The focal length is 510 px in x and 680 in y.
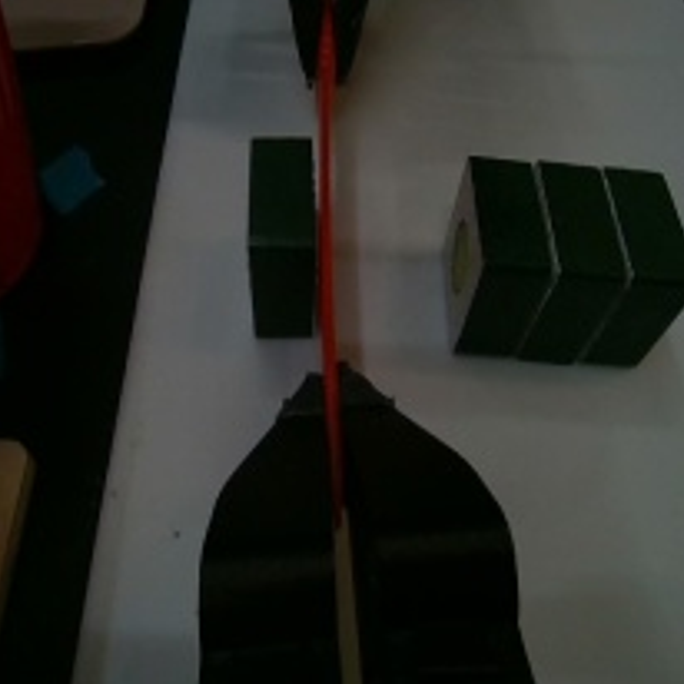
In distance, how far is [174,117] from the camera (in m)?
0.241

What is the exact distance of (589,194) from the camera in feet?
0.552

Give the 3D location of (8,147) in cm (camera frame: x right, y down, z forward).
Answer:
(-11.5, -5.0, 16.7)

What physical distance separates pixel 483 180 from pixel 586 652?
0.360 ft

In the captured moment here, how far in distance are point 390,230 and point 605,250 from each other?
8.4 centimetres

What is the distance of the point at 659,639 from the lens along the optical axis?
15.5 cm

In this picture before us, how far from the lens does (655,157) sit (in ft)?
0.814

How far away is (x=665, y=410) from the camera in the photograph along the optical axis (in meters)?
0.189

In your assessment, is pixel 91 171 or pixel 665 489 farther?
pixel 91 171

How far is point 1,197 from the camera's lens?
0.170 meters

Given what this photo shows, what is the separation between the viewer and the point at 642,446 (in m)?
0.182

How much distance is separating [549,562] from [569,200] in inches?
3.36

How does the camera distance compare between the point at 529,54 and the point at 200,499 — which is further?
the point at 529,54

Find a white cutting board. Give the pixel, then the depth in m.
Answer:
(569, 556), 0.163 m

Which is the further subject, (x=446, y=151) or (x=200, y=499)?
(x=446, y=151)

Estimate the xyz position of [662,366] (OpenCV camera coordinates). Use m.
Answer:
(0.119, 0.007, 0.196)

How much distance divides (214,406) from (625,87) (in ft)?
0.800

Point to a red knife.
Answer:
(327,161)

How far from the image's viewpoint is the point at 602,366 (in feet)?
0.636
